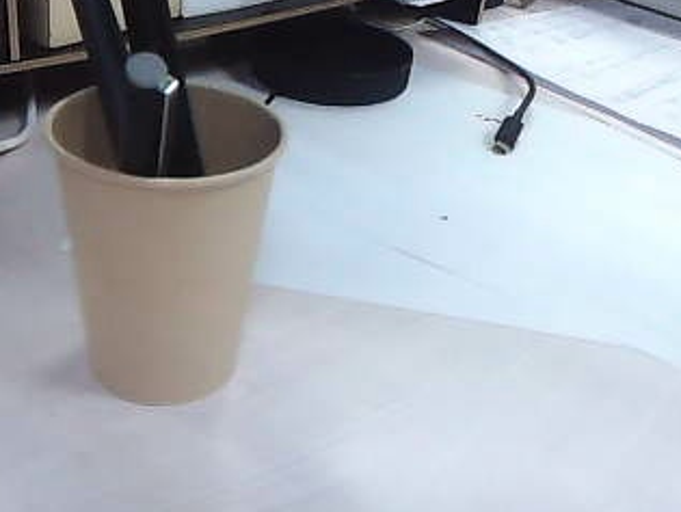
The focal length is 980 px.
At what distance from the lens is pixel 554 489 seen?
0.321 meters

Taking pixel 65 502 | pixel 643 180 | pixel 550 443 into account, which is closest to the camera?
pixel 65 502

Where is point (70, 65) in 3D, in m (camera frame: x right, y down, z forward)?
(-0.154, -0.109, 0.555)

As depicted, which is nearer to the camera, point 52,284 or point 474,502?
point 474,502

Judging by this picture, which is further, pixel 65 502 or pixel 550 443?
pixel 550 443

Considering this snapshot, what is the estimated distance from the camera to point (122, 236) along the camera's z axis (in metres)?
0.288

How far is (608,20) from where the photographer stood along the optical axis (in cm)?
75.6

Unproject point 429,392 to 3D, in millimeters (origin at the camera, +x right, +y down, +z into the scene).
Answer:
(32, 49, 356)

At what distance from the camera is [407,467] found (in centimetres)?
32.1

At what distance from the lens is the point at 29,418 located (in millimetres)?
317

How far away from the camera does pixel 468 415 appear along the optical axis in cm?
34.6

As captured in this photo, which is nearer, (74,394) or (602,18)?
(74,394)

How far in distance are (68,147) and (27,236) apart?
4.78 inches

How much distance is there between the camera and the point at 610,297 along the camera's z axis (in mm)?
424

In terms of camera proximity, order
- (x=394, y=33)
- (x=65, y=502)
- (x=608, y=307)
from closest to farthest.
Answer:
(x=65, y=502)
(x=608, y=307)
(x=394, y=33)

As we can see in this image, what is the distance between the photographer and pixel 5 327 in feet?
1.168

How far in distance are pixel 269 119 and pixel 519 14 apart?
0.477m

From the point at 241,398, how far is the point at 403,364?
0.214 ft

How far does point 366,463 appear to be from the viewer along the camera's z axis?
320mm

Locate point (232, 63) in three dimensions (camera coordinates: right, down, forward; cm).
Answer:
(-6.6, -11.8, 60.0)

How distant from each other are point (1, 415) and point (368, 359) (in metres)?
0.132

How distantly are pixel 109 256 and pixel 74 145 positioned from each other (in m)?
0.040

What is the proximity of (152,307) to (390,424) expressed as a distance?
9.3cm
